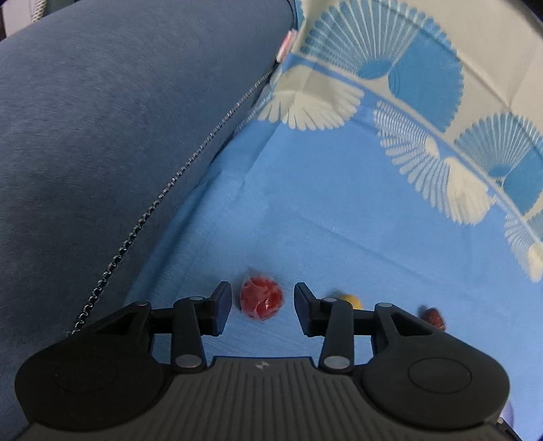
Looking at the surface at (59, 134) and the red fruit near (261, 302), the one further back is the red fruit near (261, 302).
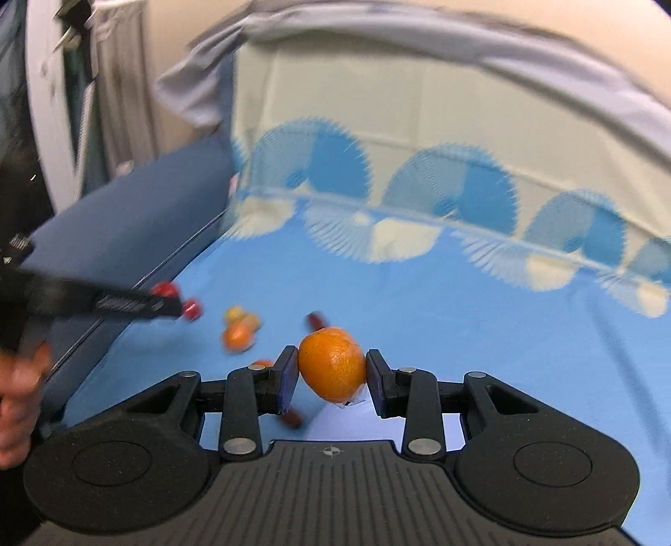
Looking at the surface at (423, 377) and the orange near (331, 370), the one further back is the orange near (331, 370).
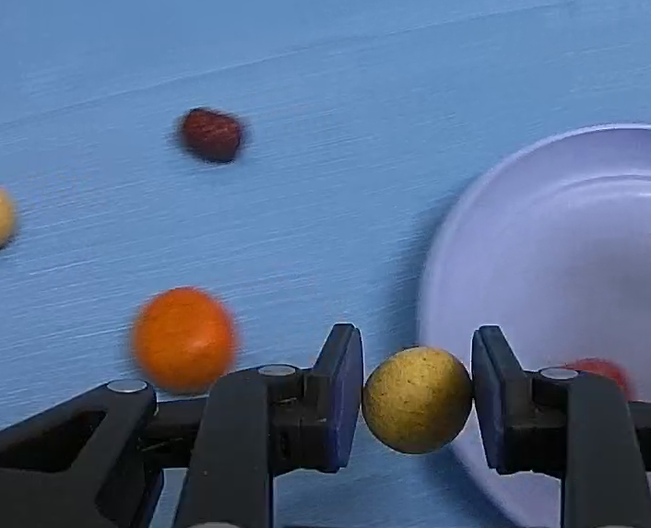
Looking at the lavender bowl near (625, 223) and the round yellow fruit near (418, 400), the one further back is the lavender bowl.
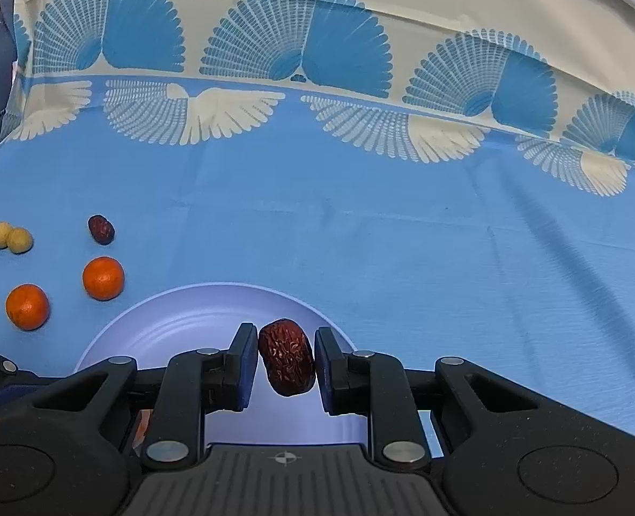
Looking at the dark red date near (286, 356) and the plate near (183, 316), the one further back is the plate.
